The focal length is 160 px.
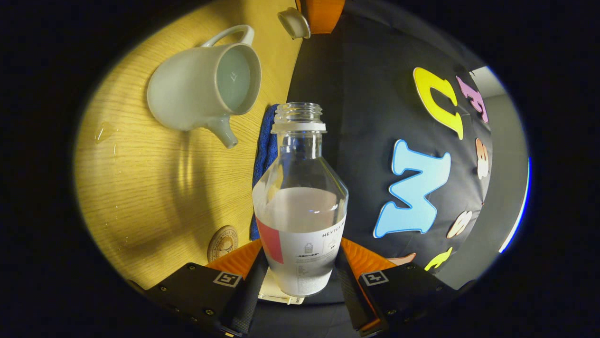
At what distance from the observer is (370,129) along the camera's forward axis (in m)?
0.394

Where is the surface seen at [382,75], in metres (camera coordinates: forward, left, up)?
(0.374, -0.287, 0.373)

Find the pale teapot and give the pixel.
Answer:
[204, 87]

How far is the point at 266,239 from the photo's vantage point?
3.03 inches

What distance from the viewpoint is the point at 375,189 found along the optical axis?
40.3 cm

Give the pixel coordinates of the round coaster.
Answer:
(223,242)

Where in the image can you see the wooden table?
[151, 188]

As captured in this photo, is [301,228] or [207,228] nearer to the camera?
[301,228]

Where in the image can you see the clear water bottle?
(299, 201)

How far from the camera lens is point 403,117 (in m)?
0.370

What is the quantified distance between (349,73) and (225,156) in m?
0.484

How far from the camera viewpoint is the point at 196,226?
0.137 m

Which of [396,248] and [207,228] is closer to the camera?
[207,228]

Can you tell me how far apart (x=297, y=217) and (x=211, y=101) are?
3.66 inches

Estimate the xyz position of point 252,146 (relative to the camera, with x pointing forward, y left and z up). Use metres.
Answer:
(0.276, 0.091, 0.050)

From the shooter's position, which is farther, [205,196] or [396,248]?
[396,248]

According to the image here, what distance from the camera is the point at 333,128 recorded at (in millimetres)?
417

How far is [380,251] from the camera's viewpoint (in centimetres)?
42.0

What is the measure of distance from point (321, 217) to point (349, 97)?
0.458m

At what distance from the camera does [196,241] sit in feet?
0.434

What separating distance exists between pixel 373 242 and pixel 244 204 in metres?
0.444

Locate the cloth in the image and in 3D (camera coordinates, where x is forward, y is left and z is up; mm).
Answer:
(266, 144), at (300, 69, 56)
